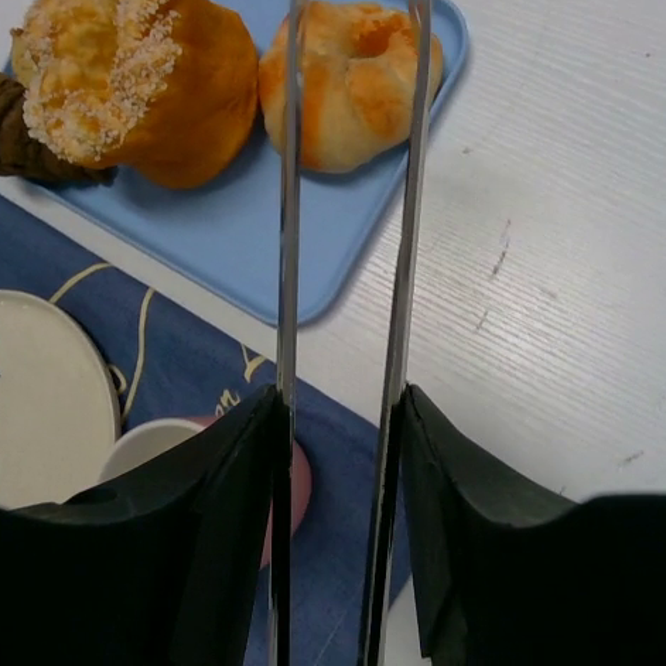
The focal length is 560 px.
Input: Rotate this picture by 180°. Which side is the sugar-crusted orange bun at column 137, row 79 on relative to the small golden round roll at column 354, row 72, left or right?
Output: Right.
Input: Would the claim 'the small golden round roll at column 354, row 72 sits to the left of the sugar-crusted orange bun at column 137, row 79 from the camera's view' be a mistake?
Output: Yes.
